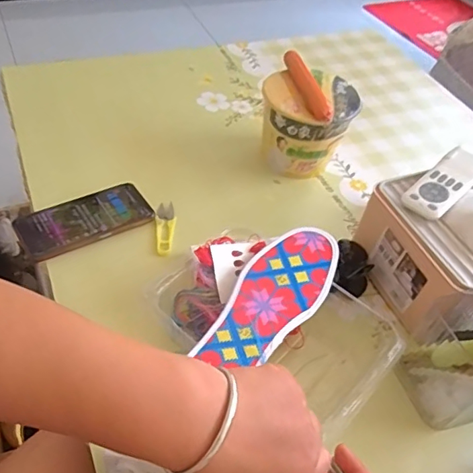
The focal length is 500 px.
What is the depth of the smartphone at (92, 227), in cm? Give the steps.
Edges: (19, 242), (146, 200)
Physical size across the line of sight: about 16.8 cm
Size in pixels = sqrt((146 - 19)^2 + (242 - 200)^2) = 134 px
Distance = focal length * physical size / size in pixels = 500 * 16.8 / 134 = 62.7 cm
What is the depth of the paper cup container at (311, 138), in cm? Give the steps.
Edges: (312, 69), (312, 178)
Physical size across the line of sight: about 15.6 cm
Size in pixels = 178 - 69 = 109 px
Distance = focal length * physical size / size in pixels = 500 * 15.6 / 109 = 71.6 cm
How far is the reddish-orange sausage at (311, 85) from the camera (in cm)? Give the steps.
Edges: (286, 52), (328, 121)
Physical size across the line of sight: about 11.0 cm
Size in pixels = sqrt((328 - 286)^2 + (121 - 52)^2) = 81 px
Distance = focal length * physical size / size in pixels = 500 * 11.0 / 81 = 67.9 cm
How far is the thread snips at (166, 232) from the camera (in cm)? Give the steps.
Edges: (164, 203), (164, 256)
Physical size across the line of sight: about 6.8 cm
Size in pixels = 256 - 203 = 53 px
Distance = focal length * physical size / size in pixels = 500 * 6.8 / 53 = 64.2 cm
